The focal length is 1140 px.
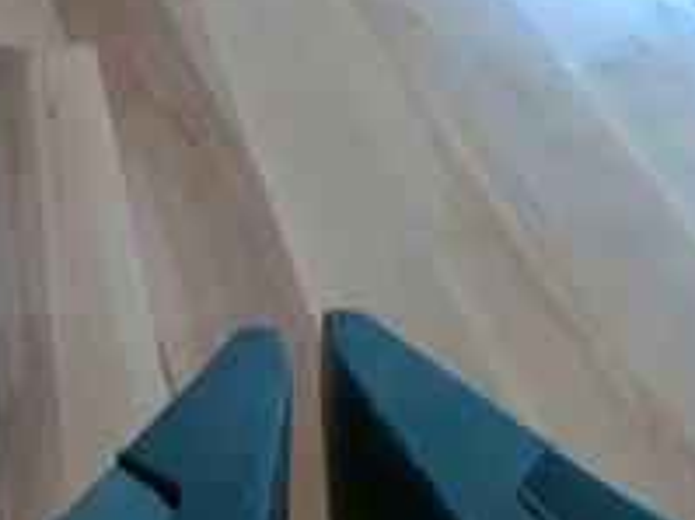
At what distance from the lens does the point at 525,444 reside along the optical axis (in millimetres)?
79

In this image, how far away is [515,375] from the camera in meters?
0.314

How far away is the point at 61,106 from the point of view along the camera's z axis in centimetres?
36.8

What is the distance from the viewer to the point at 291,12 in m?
0.442

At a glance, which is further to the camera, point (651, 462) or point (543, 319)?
point (543, 319)

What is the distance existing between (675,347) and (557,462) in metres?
0.270

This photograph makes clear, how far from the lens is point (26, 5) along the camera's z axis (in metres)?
0.412

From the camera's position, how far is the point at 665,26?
48.8 cm

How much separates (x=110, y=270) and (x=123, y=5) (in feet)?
0.498

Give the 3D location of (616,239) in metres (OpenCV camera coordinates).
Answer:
(0.082, -0.007, 0.368)

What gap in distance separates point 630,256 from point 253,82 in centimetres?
13.9

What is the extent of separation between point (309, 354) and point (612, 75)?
1.218 feet

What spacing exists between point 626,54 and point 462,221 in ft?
0.477

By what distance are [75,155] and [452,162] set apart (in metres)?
0.125

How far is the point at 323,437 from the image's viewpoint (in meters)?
0.100

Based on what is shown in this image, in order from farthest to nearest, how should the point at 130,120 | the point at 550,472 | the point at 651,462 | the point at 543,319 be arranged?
the point at 130,120, the point at 543,319, the point at 651,462, the point at 550,472

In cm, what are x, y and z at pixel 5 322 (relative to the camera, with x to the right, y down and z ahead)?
(-9.0, 1.6, 29.1)

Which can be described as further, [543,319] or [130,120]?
[130,120]

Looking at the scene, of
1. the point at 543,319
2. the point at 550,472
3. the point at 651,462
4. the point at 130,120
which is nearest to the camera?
the point at 550,472

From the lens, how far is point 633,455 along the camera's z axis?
301 mm

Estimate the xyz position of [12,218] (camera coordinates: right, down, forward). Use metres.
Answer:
(-0.098, -0.012, 0.321)

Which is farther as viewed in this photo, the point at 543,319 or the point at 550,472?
the point at 543,319

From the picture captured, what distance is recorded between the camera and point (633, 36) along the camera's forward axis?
47.4 centimetres
